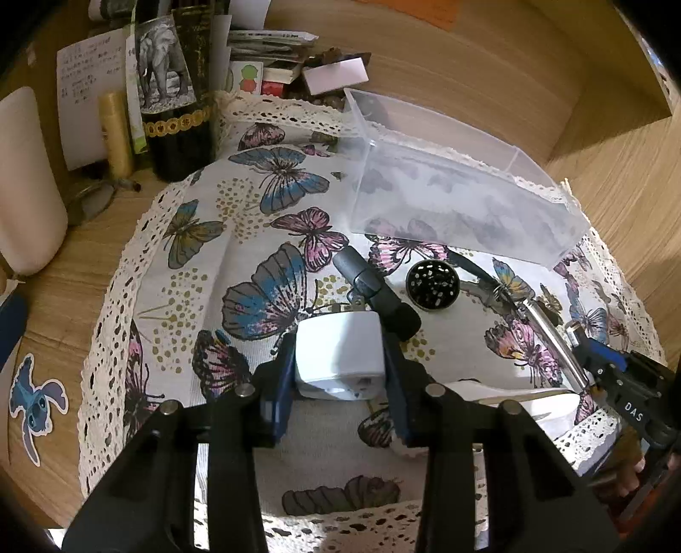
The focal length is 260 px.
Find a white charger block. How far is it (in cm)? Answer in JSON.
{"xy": [339, 357], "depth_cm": 9.4}
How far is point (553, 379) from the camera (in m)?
0.142
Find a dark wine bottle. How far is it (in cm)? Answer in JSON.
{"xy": [179, 98], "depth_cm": 14.3}
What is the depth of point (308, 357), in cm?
9.7
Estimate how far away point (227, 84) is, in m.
0.194
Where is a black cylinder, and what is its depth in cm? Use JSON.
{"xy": [375, 294], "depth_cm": 13.7}
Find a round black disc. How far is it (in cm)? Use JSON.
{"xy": [432, 284], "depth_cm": 15.5}
